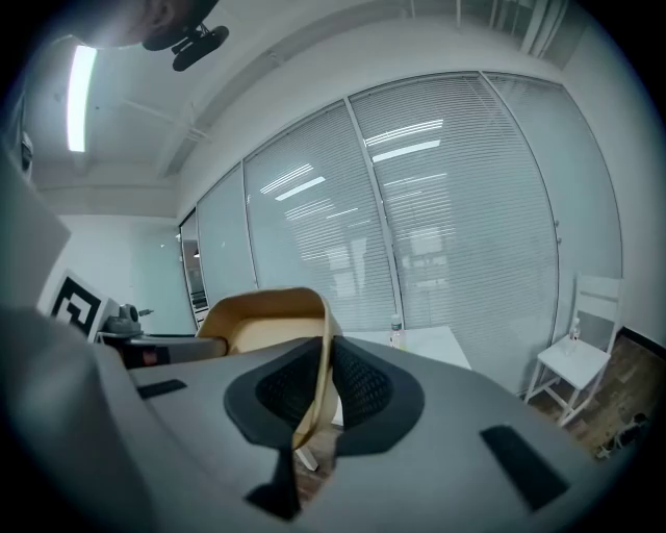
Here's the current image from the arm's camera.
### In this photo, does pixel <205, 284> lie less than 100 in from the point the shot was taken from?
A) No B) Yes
B

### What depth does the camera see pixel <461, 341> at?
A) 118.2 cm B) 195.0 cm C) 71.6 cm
C

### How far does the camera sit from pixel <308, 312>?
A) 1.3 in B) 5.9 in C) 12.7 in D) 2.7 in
B

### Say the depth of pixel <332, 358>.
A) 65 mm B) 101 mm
B

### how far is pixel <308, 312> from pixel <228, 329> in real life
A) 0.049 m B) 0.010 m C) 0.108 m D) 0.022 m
C

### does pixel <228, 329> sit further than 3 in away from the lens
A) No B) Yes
B

